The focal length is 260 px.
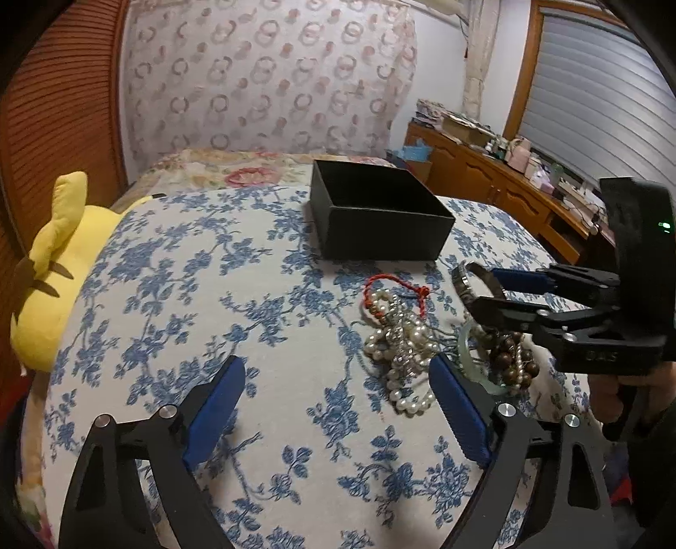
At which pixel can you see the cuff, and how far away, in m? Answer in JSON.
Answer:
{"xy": [463, 279], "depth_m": 0.160}

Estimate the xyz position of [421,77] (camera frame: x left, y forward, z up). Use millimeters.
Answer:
(-735, 1630, 1836)

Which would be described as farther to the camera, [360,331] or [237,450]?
[360,331]

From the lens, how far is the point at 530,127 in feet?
4.11

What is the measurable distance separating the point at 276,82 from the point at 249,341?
6.772ft

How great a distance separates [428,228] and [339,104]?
2.03 metres

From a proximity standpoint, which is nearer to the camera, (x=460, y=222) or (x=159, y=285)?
(x=159, y=285)

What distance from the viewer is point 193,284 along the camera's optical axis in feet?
0.65

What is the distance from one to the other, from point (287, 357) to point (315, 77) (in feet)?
6.98

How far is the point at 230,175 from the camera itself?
1033mm

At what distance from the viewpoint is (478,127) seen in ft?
4.45

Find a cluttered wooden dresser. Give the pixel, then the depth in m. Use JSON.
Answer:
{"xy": [486, 169], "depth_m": 1.323}

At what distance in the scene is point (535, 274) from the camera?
16.5 cm

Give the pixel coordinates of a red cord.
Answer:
[424, 291]

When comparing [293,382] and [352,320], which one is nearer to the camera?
[293,382]

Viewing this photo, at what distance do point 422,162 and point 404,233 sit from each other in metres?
1.84

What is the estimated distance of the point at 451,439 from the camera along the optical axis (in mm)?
138

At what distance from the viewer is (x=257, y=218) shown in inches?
11.02

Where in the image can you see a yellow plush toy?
(55, 270)

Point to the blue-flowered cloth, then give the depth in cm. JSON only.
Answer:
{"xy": [211, 296], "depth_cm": 19.2}

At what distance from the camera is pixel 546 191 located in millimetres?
1075

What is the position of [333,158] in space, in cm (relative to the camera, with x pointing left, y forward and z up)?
(2.1, 131.3, 71.2)
